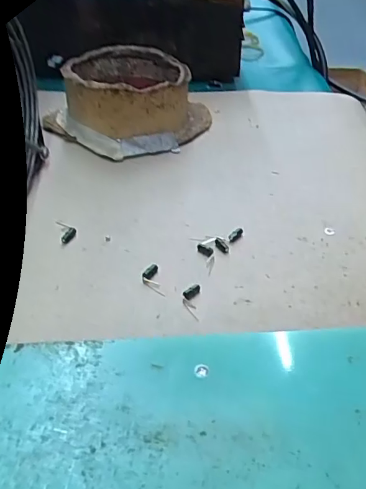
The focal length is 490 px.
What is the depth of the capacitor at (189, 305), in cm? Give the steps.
Edge pixels: (198, 284), (195, 319)
True size ≈ 1.7 cm
Apparent size = √((198 − 195)² + (319 − 284)²) = 35 px
Depth = focal length × true size / apparent size = 490 × 1.7 / 35 = 23.8 cm
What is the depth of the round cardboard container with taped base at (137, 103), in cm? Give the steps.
Edge pixels: (42, 118), (211, 118)
True size ≈ 11.8 cm
Apparent size = 211 − 42 = 169 px
Depth = focal length × true size / apparent size = 490 × 11.8 / 169 = 34.2 cm
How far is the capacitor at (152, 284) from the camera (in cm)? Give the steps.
Edge pixels: (153, 263), (160, 295)
True size ≈ 1.6 cm
Apparent size = √((160 − 153)² + (295 − 263)²) = 33 px
Depth = focal length × true size / apparent size = 490 × 1.6 / 33 = 23.8 cm
